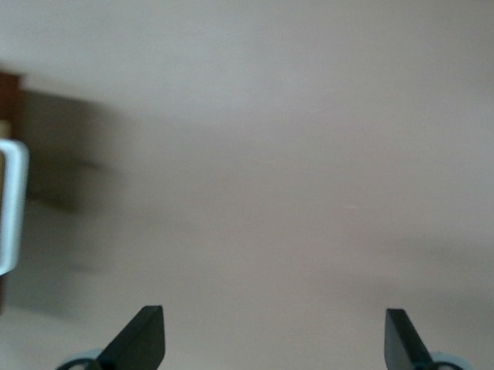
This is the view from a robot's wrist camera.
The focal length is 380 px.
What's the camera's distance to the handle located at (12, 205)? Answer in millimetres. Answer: 437mm.
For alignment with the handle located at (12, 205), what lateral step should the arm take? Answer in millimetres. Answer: 328mm to the left.
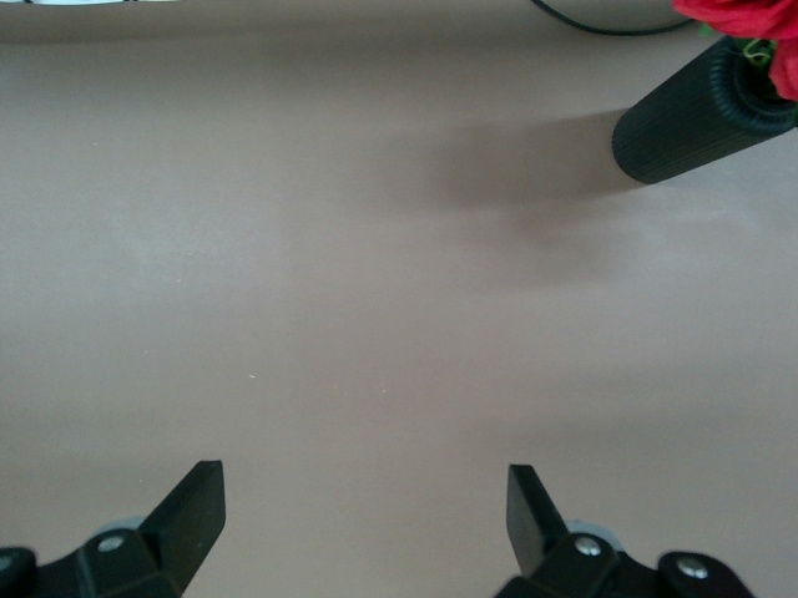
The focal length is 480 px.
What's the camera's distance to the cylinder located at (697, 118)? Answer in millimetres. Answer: 418mm.
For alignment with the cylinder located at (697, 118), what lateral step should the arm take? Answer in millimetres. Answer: 272mm to the right.
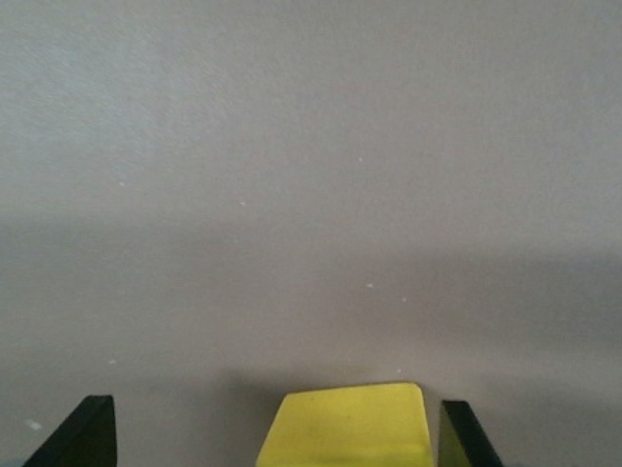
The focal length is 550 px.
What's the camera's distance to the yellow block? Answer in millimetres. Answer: 146mm.
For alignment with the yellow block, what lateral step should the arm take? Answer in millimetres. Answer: 20mm to the right.
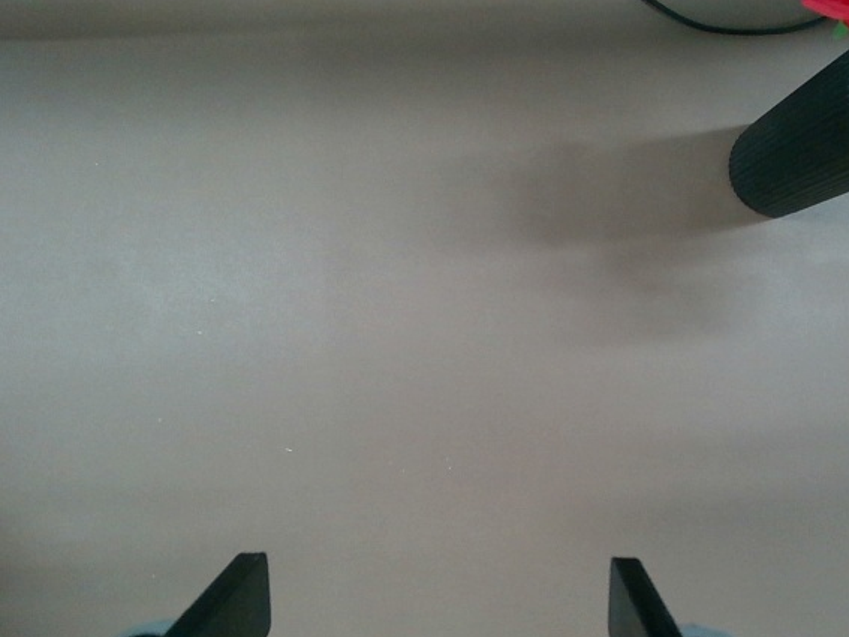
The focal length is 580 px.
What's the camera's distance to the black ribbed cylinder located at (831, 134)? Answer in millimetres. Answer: 409mm.
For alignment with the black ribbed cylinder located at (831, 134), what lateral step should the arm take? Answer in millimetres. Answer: 262mm to the right.
